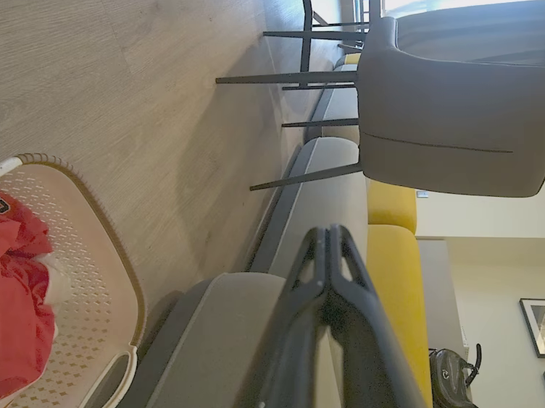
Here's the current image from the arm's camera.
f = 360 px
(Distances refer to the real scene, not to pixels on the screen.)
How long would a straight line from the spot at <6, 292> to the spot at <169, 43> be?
around 63.0 cm
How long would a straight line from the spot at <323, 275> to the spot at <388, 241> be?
around 218.3 cm
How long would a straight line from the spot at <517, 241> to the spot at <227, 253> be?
around 251.4 cm
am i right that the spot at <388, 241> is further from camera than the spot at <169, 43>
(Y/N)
Y
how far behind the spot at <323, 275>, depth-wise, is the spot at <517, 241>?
around 246.4 cm
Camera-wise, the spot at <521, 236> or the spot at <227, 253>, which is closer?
the spot at <227, 253>
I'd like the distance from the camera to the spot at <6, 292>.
around 45.9 cm
